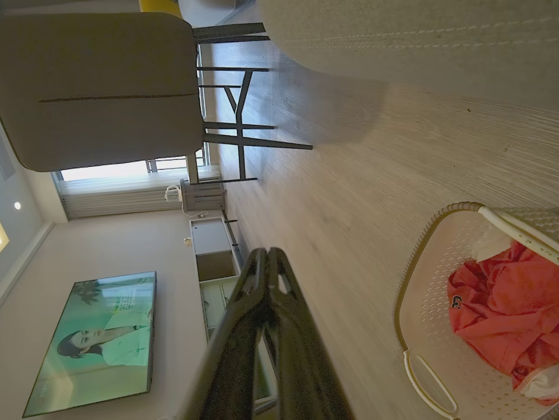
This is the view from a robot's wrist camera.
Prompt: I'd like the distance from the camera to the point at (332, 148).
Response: I'd say 95.6 centimeters.

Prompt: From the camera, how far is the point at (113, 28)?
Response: 73.3 centimeters from the camera.

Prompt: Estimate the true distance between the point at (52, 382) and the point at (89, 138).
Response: They're about 202.2 centimeters apart.

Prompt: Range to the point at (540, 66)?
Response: Around 13.1 centimeters.

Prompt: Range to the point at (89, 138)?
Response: 79.6 centimeters or so.

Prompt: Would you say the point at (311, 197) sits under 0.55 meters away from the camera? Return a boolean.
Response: False

